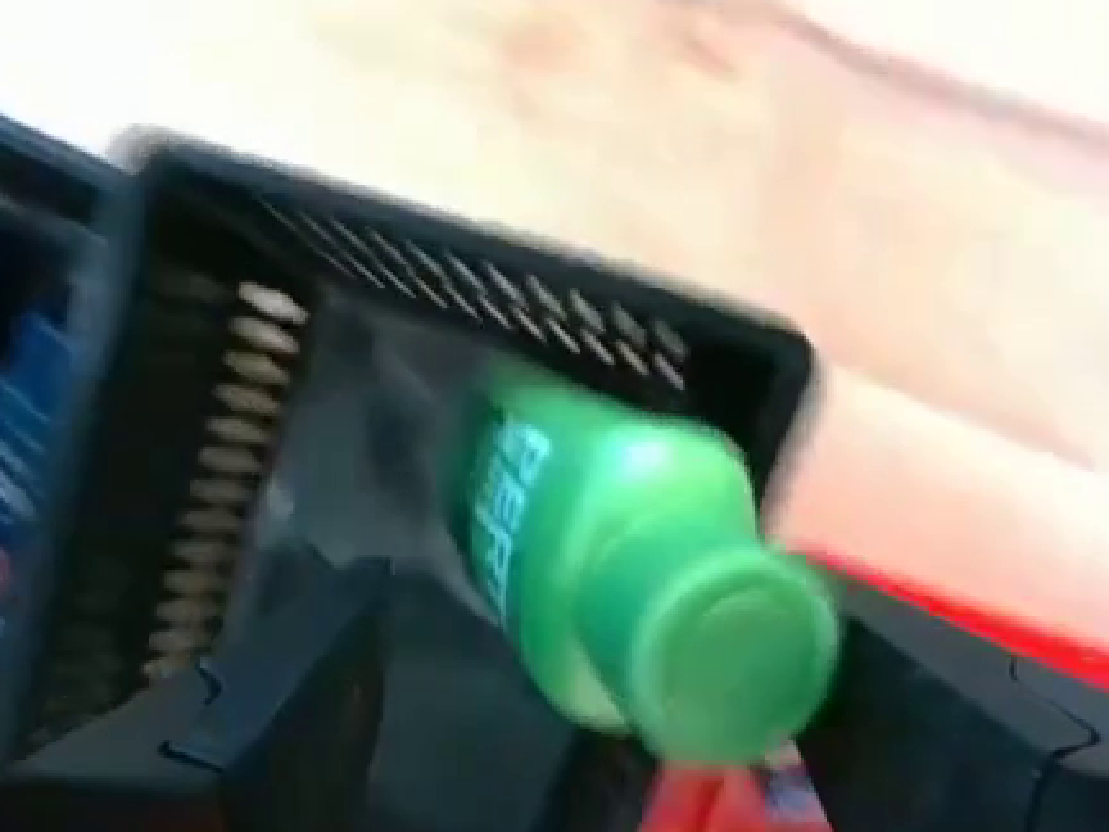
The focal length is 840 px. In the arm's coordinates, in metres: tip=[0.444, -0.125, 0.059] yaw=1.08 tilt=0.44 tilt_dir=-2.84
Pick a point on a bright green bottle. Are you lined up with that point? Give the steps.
Bright green bottle: at (635, 579)
Spot straight below the gripper: (597, 604)
Error right in the image: about 0.010 m
Error up in the image: about 0.009 m
Image right, in the arm's axes = (cos(yaw), sin(yaw)) = (cos(1.08), sin(1.08)) = (0.471, 0.882)
Image up, in the arm's axes = (-sin(yaw), cos(yaw)) = (-0.882, 0.471)
Move = error right * image right + error up * image up = 0.010 * (0.471, 0.882) + 0.009 * (-0.882, 0.471) = (-0.003, 0.013) m
New position = tip + move = (0.444, -0.125) + (-0.003, 0.013) = (0.441, -0.112) m
Length of the move = sqrt((-0.003)^2 + 0.013^2) = 0.013 m
Lined up (within 0.02 m)? 0.013 < 0.02, so yes
